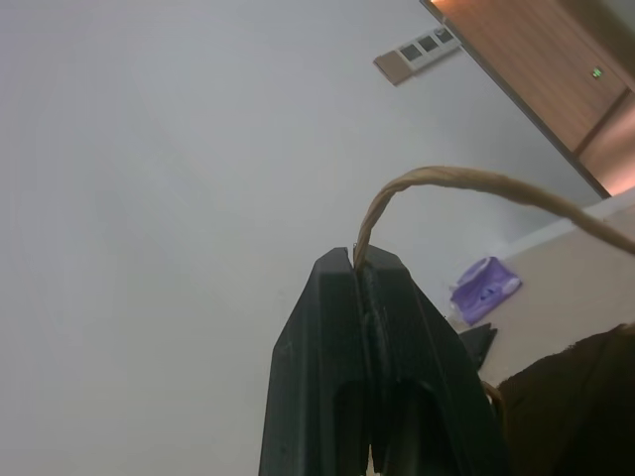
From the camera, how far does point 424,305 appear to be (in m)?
0.071

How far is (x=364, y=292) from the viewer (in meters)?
0.074

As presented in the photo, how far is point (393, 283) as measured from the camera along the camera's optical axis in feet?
0.241

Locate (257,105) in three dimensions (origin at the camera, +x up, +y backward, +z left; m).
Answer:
(0.298, -0.883, 0.142)

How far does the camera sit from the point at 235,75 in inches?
35.11

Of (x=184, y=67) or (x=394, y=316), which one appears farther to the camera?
(x=184, y=67)

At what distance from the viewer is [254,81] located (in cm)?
90.1

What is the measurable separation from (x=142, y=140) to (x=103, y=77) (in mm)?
167

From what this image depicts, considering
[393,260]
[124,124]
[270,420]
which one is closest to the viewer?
[270,420]

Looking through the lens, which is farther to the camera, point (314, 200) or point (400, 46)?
point (400, 46)

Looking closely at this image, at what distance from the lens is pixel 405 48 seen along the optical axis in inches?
42.94

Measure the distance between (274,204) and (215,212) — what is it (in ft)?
0.397

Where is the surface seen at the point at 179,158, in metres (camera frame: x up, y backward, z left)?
(0.163, -0.805, 0.292)

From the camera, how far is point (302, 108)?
2.995ft

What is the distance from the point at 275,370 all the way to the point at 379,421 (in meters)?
0.019

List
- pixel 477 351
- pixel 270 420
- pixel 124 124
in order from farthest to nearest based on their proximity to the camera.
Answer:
pixel 124 124 > pixel 477 351 > pixel 270 420

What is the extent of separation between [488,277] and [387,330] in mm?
734

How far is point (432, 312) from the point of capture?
0.227 ft

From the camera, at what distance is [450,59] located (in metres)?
1.166

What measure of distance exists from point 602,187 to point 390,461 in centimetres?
143.7

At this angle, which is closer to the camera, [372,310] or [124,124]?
[372,310]

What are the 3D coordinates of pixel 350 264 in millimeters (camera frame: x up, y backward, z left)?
(-6, -82, -6)

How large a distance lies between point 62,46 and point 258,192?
0.527 m
